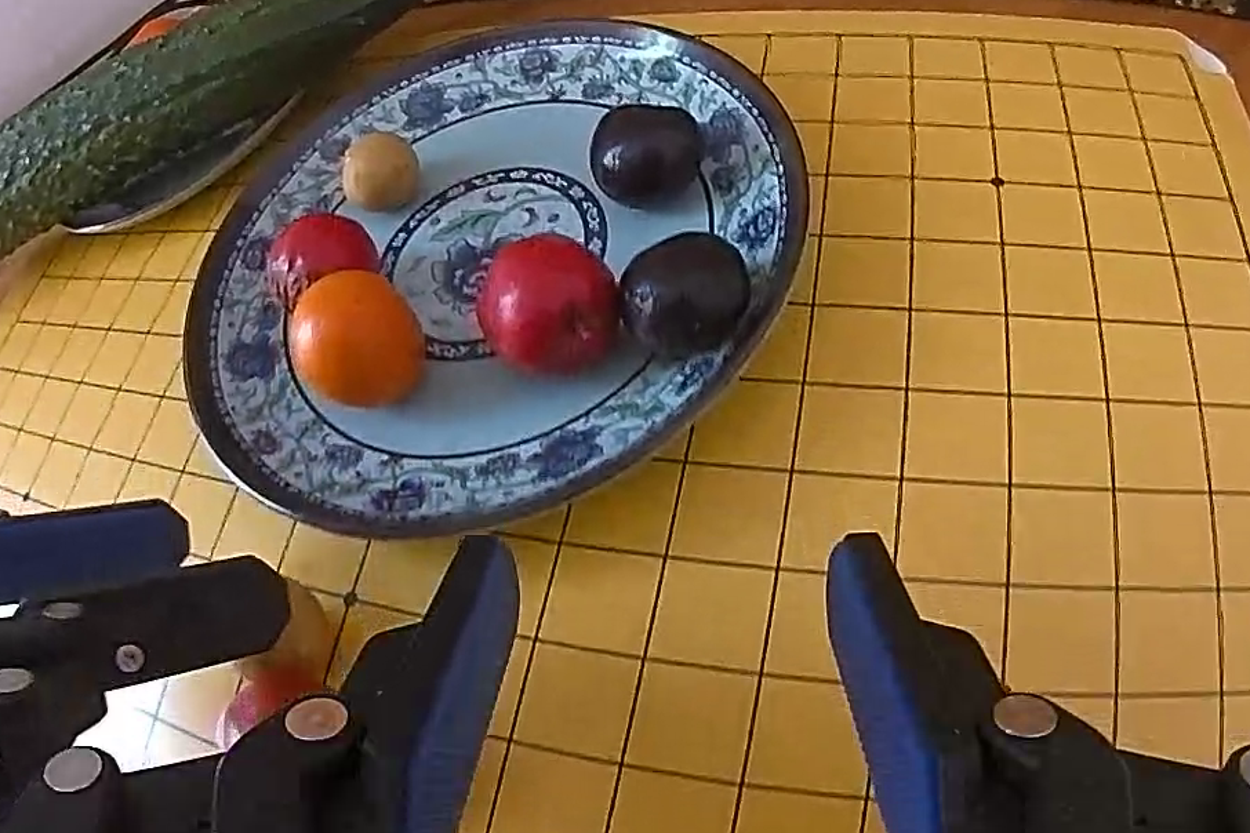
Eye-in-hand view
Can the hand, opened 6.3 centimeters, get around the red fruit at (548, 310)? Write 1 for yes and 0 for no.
1
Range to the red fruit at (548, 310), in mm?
179 millimeters, roughly.
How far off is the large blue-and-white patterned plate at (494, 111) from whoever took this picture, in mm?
Maybe 261 millimeters.
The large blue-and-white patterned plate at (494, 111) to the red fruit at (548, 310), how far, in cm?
Just about 11.1 centimeters.
